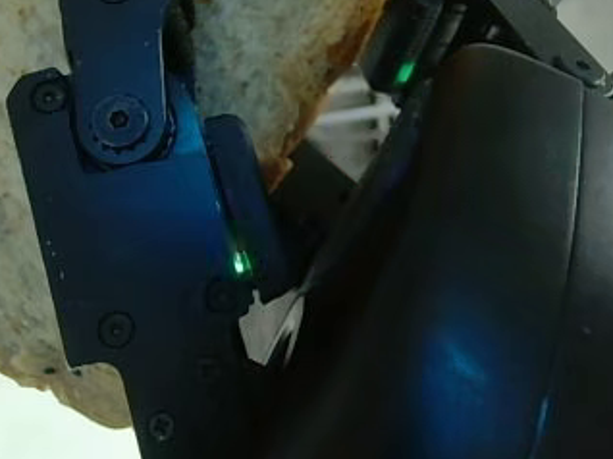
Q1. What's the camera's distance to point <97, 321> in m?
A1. 0.071

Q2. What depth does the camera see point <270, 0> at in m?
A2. 0.091

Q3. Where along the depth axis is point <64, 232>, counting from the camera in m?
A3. 0.072

